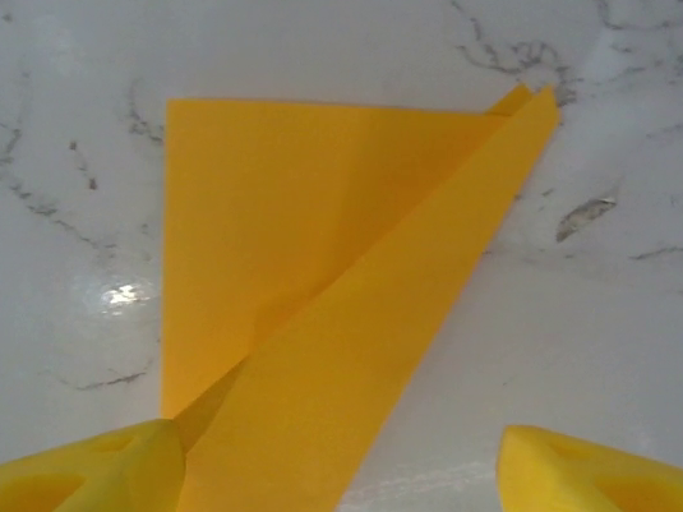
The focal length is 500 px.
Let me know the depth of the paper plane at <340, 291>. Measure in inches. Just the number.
4.4
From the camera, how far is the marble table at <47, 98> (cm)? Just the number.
12.0
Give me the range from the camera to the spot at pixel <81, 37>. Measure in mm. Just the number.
117
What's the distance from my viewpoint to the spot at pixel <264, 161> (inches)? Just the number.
4.6
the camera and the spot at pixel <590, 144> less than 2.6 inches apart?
no
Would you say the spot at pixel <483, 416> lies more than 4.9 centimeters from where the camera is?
yes
